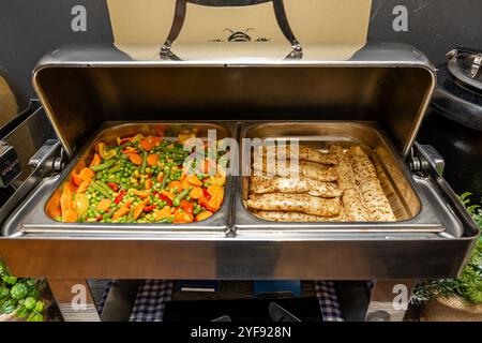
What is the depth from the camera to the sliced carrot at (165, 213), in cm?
50.9
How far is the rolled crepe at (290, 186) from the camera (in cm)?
54.9
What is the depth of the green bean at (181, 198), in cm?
53.3
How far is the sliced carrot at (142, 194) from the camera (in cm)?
54.2
